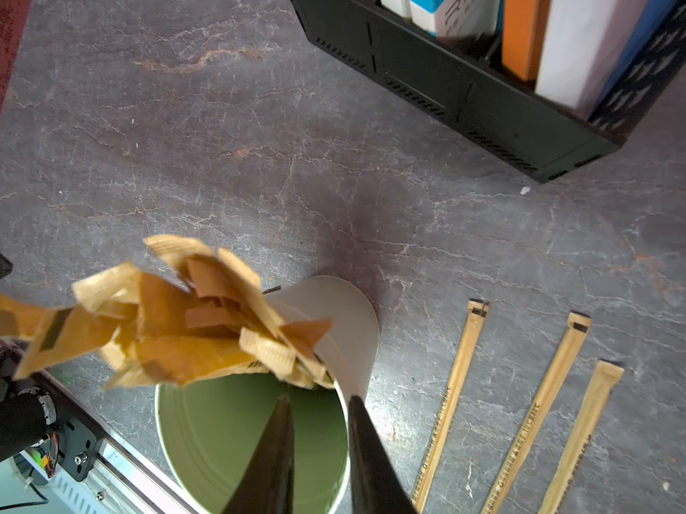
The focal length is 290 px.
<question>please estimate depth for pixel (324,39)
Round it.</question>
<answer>The camera is 0.26 m from pixel (324,39).</answer>
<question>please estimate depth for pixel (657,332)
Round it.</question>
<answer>The camera is 0.24 m from pixel (657,332).</answer>
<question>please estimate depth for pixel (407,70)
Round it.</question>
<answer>The camera is 0.22 m from pixel (407,70).</answer>
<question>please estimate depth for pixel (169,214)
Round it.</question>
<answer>The camera is 0.32 m from pixel (169,214).</answer>
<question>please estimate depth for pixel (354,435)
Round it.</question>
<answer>The camera is 0.08 m from pixel (354,435).</answer>
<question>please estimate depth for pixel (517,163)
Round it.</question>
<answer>The camera is 0.25 m from pixel (517,163).</answer>
